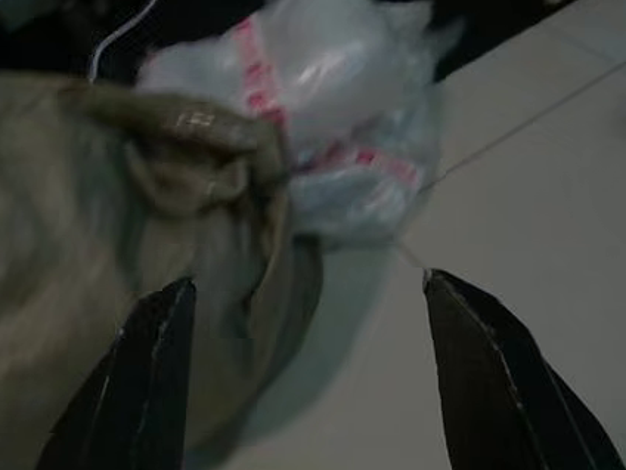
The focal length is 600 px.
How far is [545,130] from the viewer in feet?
3.386

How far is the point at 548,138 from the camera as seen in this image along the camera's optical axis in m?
1.022

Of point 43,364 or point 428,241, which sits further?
point 428,241

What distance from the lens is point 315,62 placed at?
32.23 inches

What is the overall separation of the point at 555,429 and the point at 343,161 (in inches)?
33.61

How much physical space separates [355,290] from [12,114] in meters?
0.528

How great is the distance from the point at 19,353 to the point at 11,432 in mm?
82

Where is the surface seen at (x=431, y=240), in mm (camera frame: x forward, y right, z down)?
(932, 179, 8)

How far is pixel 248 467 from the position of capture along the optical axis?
0.771 metres

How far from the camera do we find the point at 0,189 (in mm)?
512

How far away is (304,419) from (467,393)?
0.737 m

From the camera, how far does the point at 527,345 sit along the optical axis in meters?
0.087

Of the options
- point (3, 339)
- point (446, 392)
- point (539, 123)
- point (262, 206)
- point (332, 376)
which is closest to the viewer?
point (446, 392)

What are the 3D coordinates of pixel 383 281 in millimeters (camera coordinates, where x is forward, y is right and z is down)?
(899, 103, 68)

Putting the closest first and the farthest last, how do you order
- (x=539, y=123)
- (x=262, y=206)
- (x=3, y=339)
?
(x=3, y=339), (x=262, y=206), (x=539, y=123)

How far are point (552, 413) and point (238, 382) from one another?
1.917 feet

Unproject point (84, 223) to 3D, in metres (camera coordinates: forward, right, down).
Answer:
(0.524, -0.202, -0.010)

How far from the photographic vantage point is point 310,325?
34.11 inches

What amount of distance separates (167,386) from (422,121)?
3.225 ft

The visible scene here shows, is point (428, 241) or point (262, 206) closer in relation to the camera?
point (262, 206)

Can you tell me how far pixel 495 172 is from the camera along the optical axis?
3.256 feet

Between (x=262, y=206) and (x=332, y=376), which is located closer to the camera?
(x=262, y=206)

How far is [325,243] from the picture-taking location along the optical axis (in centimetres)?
93.6
